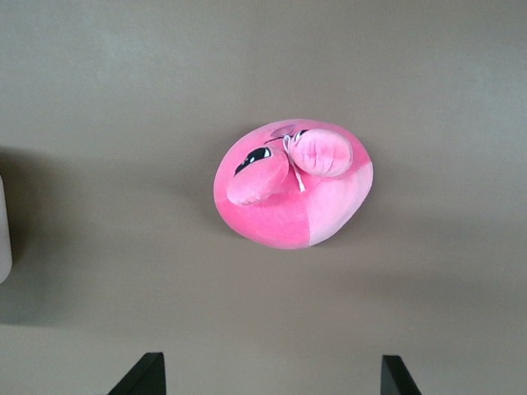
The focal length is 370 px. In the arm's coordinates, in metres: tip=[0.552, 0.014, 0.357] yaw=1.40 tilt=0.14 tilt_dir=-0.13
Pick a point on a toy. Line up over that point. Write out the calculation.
Toy: at (292, 181)
Where the gripper would land: (287, 234)
Gap right in the image ≈ 0.006 m
Gap up in the image ≈ 0.057 m
Image right, in the arm's axes = (cos(yaw), sin(yaw)) = (cos(1.40), sin(1.40)) = (0.170, 0.985)
Image up, in the arm's axes = (-sin(yaw), cos(yaw)) = (-0.985, 0.170)
Move = gap right * image right + gap up * image up = 0.006 * (0.170, 0.985) + 0.057 * (-0.985, 0.170) = (-0.055, 0.016) m
New position = tip + move = (0.552, 0.014) + (-0.055, 0.016) = (0.497, 0.030) m
Distance to move = sqrt((-0.055)^2 + 0.016^2) = 0.057 m
Lined up to begin with (within 0.02 m)? 0.057 >= 0.02, so no
